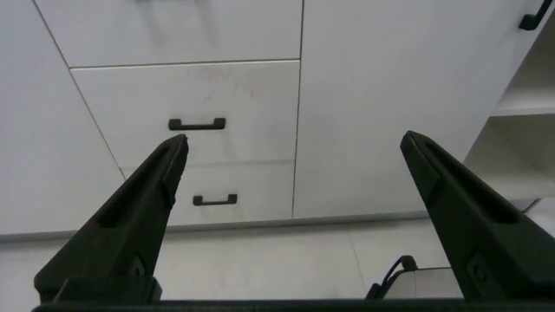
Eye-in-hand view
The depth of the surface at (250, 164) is 60.5 cm.
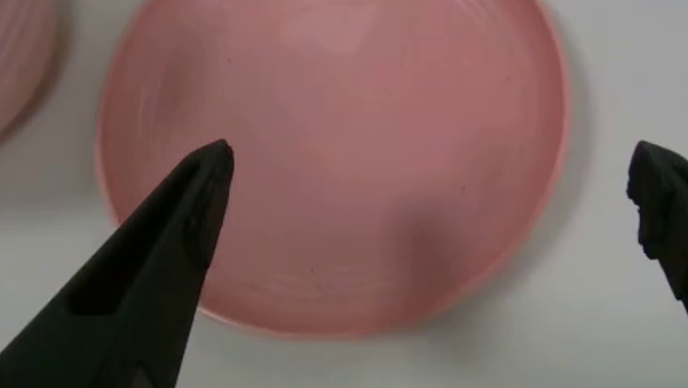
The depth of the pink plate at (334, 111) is 20.3 cm.
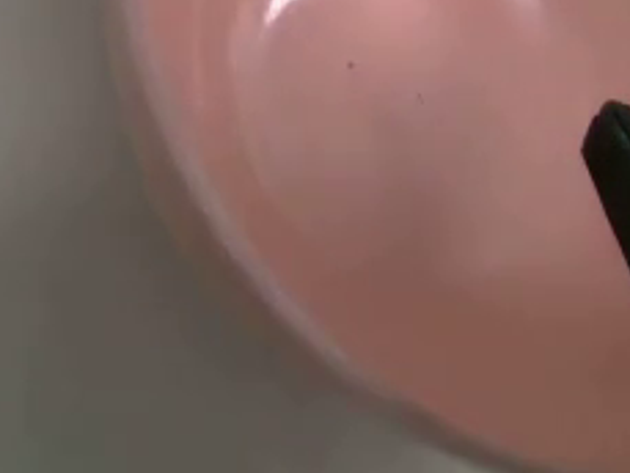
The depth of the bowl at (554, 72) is 21.8 cm.
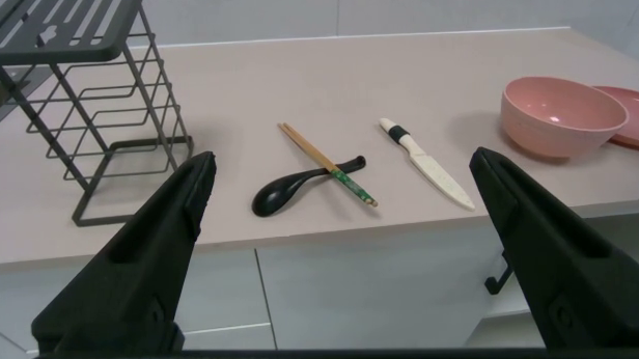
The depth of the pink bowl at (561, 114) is 51.1 cm.
